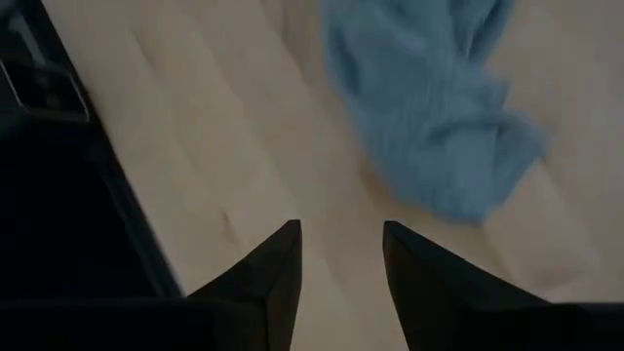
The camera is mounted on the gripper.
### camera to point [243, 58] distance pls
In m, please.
The camera is 0.21m from point [243, 58].

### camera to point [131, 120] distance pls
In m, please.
The camera is 0.23m from point [131, 120].

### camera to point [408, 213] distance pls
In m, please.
The camera is 0.19m from point [408, 213].

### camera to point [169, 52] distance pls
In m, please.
The camera is 0.22m from point [169, 52].

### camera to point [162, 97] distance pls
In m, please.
The camera is 0.23m from point [162, 97].

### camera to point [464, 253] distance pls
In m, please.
The camera is 0.18m from point [464, 253].

